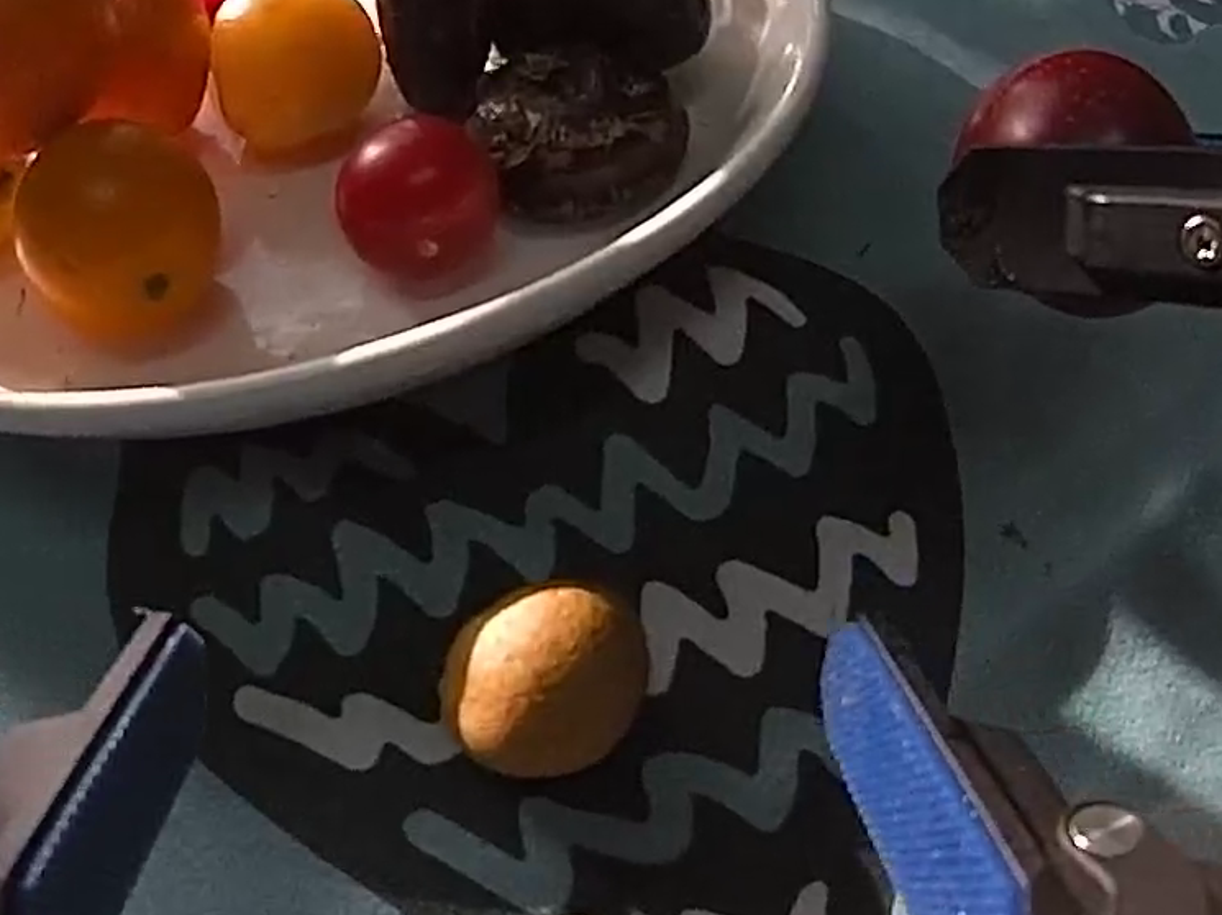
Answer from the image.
- Quick one: is the small tan round fruit under 50 millimetres wide? True or false?
- True.
- Compare the depth of the white plate and the small tan round fruit; which is closer to the camera?
- The small tan round fruit.
